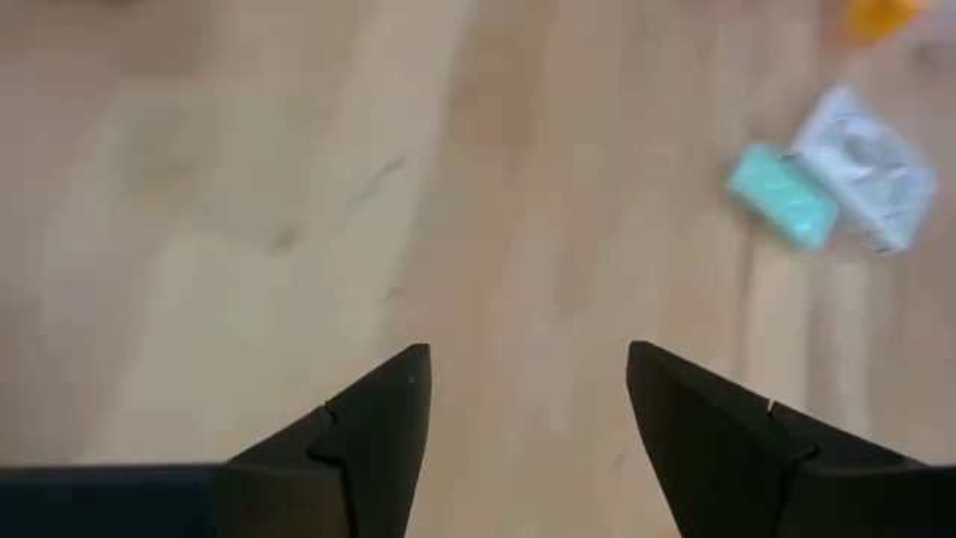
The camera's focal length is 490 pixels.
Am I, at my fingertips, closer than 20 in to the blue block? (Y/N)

Y.

